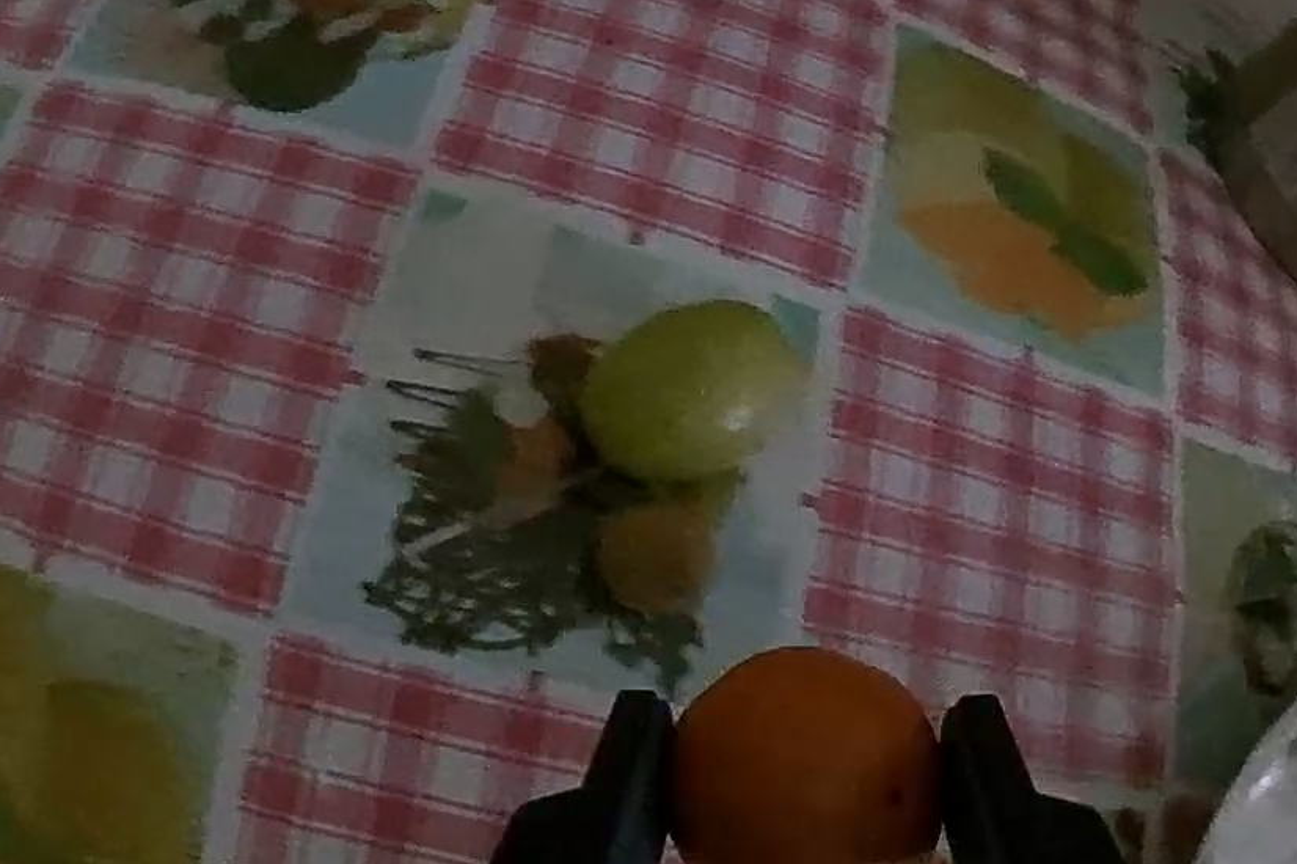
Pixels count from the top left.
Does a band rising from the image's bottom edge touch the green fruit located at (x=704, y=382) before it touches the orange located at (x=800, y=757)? no
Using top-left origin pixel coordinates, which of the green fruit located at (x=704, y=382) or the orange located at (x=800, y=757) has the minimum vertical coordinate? the green fruit
